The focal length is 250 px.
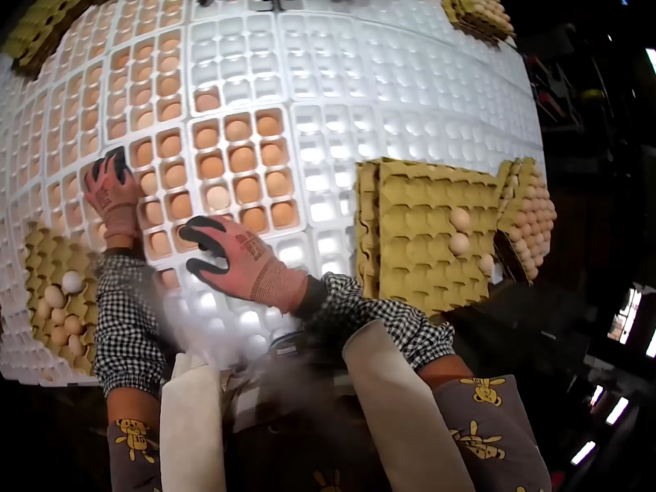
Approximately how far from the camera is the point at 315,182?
49.3cm

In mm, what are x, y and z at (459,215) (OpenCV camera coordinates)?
(241, -56, 414)

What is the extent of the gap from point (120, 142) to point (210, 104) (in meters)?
0.185

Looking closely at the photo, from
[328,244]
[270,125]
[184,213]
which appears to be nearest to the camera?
[184,213]

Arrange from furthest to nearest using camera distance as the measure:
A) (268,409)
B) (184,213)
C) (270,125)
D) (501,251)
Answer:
(501,251), (270,125), (184,213), (268,409)

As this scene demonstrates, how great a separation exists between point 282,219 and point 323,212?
0.286 ft

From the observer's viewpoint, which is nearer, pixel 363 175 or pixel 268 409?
pixel 268 409

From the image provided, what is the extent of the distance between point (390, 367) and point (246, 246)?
19.5 cm

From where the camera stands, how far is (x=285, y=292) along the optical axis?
0.281 meters

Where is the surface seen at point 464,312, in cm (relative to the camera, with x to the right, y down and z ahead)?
(112.2, 54.9, 180.5)

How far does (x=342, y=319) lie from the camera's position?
29.4 centimetres

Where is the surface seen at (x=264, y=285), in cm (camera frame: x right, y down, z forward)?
(-7.2, 4.4, 27.6)

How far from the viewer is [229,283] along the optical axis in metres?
0.272

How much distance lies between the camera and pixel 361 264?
463 mm

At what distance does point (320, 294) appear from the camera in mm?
310

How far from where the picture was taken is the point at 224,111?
367mm

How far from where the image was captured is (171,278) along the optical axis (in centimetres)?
38.6

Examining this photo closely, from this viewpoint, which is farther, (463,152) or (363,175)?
(463,152)

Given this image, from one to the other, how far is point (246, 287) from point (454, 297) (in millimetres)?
402

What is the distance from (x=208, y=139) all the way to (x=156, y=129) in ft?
0.340

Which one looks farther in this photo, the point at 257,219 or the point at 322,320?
the point at 257,219

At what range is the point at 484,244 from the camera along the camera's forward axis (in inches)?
18.11

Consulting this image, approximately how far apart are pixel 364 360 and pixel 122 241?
0.379 m
